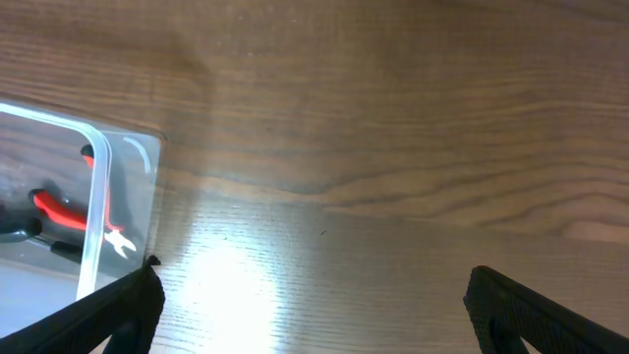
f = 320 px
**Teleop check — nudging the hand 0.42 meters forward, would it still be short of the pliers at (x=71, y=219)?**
no

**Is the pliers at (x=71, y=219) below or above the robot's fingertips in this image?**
above

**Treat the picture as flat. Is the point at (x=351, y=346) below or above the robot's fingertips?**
below

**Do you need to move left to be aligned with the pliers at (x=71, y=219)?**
yes

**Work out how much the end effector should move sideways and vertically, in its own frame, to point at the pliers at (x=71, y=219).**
left: 0.229 meters, down: 0.091 meters

